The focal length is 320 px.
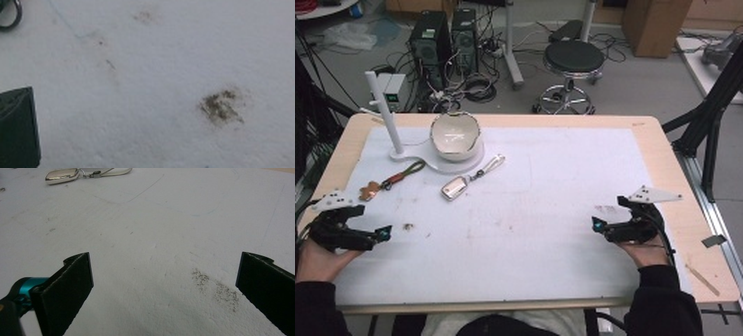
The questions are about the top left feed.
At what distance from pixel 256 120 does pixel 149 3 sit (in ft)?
0.314

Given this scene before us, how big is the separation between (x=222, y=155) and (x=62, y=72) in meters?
0.091

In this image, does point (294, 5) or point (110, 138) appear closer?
point (110, 138)

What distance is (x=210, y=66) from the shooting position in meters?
0.175

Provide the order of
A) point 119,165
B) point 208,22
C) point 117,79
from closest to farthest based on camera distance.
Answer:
point 119,165 → point 117,79 → point 208,22

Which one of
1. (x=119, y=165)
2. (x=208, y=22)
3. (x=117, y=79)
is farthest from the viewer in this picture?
(x=208, y=22)

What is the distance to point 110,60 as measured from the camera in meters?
0.172

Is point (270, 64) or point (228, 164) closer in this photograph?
point (228, 164)

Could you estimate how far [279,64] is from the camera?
180 mm

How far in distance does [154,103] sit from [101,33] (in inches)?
2.12

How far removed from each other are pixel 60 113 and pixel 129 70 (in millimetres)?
42

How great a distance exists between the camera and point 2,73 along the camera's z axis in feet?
0.535

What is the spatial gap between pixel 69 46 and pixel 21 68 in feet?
0.091

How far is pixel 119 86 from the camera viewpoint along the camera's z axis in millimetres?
164

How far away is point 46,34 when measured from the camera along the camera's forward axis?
0.588 ft

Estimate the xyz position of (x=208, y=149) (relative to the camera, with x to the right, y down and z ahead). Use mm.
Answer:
(29, 31, 149)

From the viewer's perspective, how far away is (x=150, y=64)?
0.567 ft

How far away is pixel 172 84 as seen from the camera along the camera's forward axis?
0.167m

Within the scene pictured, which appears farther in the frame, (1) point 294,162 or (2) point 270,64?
(2) point 270,64

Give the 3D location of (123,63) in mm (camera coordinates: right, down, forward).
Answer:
(-13, -11, 172)

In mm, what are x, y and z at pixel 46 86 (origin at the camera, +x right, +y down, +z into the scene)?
(-51, 1, 160)

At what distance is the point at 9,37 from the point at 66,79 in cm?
4.4

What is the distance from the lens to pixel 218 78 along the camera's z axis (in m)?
0.171
